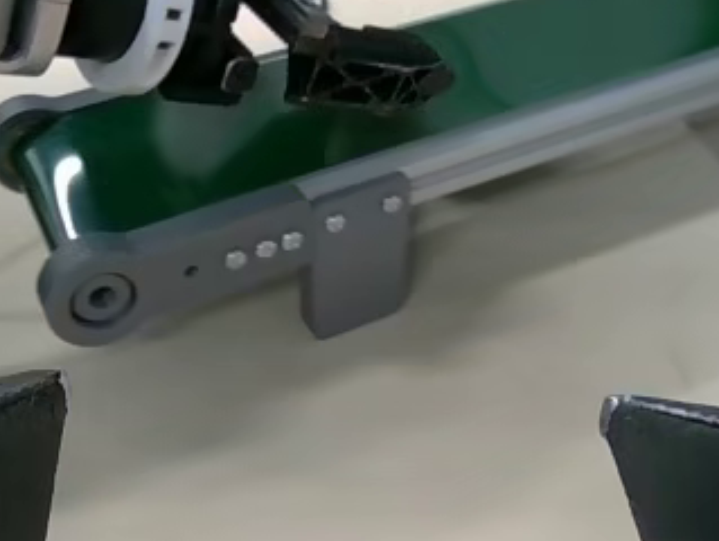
- Is pixel 623,258 nearer the camera than pixel 325,300 is?
A) Yes
B) No
- B
- How far is pixel 208,479 from pixel 623,258?
A) 20.8 centimeters
B) 12.7 centimeters
C) 4.7 centimeters
D) 7.7 centimeters
- A
- How much distance separates the camera from pixel 125,80?
A) 8.7 centimeters
B) 28.9 centimeters
C) 15.8 centimeters
- B
